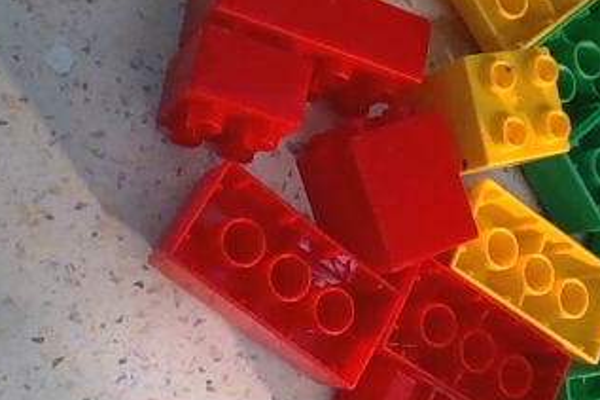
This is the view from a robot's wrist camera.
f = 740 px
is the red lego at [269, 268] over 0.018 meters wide Yes.
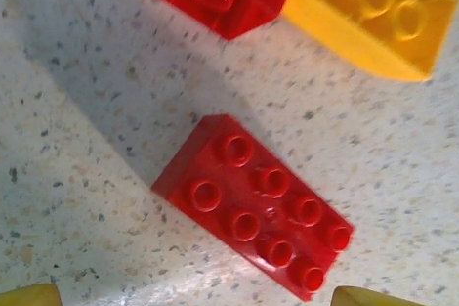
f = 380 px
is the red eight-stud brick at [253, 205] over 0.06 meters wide No.
